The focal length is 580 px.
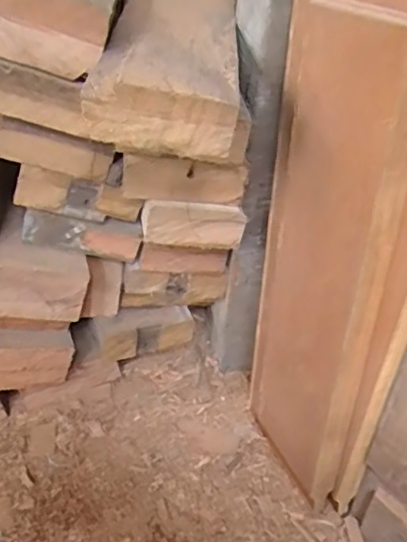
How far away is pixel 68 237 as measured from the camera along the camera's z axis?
687 millimetres

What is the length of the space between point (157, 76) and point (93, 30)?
11.0 centimetres

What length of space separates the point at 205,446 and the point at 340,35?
55.6 centimetres

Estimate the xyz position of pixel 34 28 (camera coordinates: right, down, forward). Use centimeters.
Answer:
(-15.5, -22.4, 52.4)

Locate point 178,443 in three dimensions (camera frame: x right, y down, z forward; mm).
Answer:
(-34, 240, 807)

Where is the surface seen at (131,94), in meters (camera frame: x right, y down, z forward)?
(-0.058, -0.142, 0.461)

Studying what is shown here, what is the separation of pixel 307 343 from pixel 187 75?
313 millimetres

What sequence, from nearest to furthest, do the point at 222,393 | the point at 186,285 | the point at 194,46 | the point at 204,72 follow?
1. the point at 204,72
2. the point at 194,46
3. the point at 186,285
4. the point at 222,393

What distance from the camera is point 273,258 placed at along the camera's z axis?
0.691 meters

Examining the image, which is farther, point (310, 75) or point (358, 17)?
point (310, 75)

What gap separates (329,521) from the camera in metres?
0.719

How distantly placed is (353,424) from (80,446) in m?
0.386

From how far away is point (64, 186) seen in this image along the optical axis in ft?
2.099

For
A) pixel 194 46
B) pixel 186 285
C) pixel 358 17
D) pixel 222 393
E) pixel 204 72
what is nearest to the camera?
pixel 358 17

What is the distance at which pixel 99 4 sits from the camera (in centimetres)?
55.6

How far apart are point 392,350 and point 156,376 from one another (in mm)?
420

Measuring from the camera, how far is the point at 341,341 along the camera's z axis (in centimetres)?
56.5

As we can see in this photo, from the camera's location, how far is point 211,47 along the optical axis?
0.574 meters

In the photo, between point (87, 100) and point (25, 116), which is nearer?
point (87, 100)

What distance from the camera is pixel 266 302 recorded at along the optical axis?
0.731 meters

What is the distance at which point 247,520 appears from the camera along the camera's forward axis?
73.2 cm

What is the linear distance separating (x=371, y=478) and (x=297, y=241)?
11.70 inches

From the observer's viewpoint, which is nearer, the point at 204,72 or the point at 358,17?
the point at 358,17
